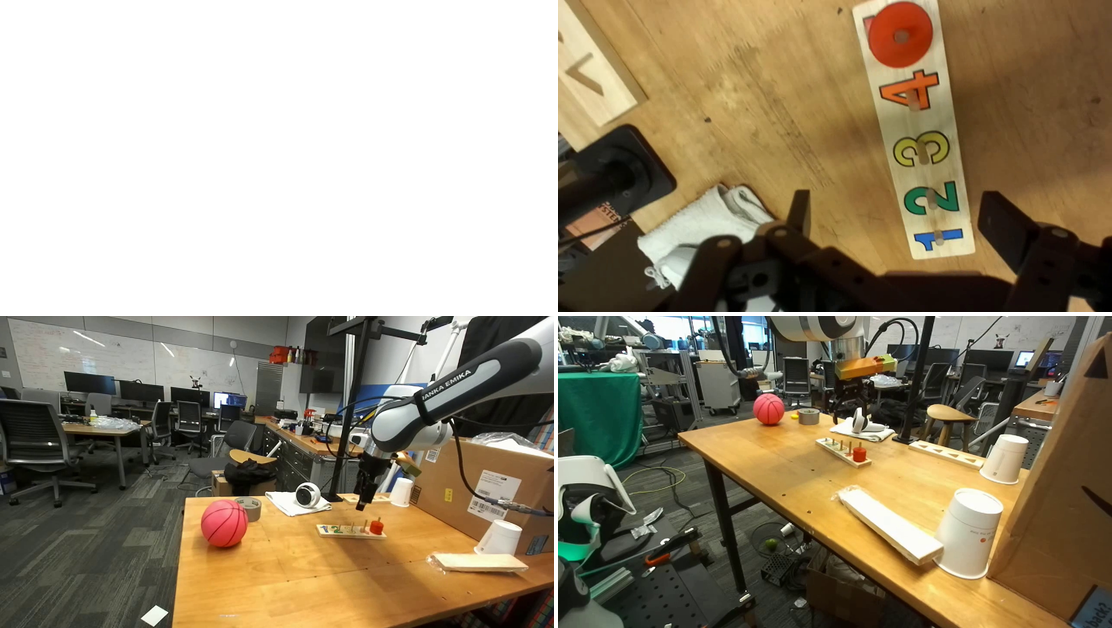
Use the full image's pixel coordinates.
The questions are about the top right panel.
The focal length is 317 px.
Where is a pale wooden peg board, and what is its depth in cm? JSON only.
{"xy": [904, 121], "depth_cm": 24.5}
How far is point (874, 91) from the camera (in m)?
0.239
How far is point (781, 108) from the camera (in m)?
0.259
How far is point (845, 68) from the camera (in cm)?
23.7
